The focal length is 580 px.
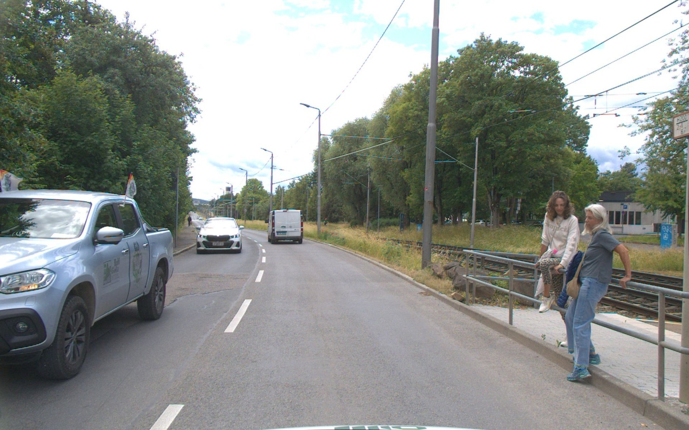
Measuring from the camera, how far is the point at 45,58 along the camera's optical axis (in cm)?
1034

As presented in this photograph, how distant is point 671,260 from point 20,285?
2386 centimetres

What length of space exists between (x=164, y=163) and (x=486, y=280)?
20.2m

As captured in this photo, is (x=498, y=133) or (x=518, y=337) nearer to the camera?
(x=518, y=337)

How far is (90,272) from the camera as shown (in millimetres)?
5720

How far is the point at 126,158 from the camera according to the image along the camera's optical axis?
74.0 ft

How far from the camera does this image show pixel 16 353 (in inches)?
213

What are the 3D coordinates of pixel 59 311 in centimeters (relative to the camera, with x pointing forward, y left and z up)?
(536, 269, -88)

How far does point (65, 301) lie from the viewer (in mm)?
5414

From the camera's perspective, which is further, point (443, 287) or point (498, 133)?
point (498, 133)

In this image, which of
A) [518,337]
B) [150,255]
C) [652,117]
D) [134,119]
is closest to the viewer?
[518,337]

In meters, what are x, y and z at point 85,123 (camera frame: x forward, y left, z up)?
(20.36, 9.31, 2.96)

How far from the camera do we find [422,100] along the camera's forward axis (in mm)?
55330

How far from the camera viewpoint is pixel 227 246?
2513 centimetres

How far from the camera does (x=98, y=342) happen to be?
239 inches

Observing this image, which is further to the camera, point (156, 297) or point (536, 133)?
point (536, 133)

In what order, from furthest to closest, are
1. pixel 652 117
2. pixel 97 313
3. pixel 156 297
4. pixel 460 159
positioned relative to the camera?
pixel 460 159
pixel 652 117
pixel 156 297
pixel 97 313

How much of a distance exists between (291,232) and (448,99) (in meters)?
22.3

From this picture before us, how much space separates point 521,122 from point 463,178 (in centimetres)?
998

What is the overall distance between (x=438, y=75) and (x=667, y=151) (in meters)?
17.0

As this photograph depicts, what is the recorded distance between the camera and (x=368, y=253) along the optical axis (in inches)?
939

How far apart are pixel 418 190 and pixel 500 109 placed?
16302 millimetres

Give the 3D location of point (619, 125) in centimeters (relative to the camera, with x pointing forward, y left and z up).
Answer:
(2814, -1310, 399)
